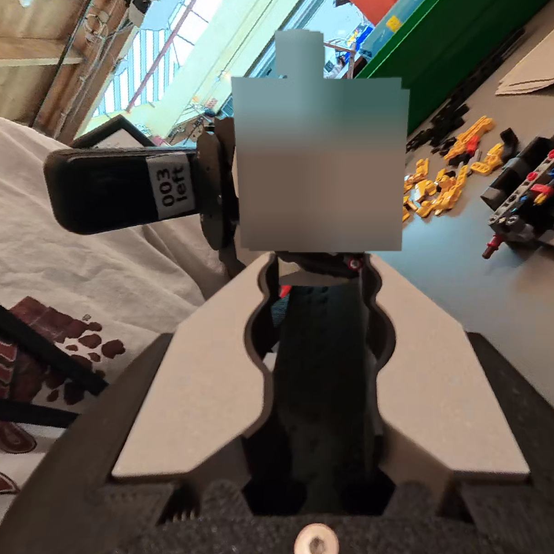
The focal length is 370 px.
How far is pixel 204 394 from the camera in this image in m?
0.08

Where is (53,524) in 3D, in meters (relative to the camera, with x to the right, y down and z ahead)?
(-0.033, 0.038, 0.059)

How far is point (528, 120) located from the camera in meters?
0.30

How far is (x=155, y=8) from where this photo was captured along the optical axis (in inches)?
174.85

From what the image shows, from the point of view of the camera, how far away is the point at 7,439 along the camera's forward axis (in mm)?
237

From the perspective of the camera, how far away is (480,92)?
16.87 inches

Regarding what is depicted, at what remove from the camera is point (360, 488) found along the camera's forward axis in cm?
17.5

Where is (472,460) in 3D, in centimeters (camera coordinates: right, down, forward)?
(3.5, 3.2, 5.8)

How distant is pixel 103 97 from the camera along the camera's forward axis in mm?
5455

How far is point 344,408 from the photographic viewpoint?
221mm

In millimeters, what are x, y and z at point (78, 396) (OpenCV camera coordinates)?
(-135, 86, 276)

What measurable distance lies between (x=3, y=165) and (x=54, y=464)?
365 mm

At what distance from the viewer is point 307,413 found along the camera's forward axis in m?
0.24

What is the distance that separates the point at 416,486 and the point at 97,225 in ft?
0.71

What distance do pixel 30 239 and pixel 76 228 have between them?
0.14 metres
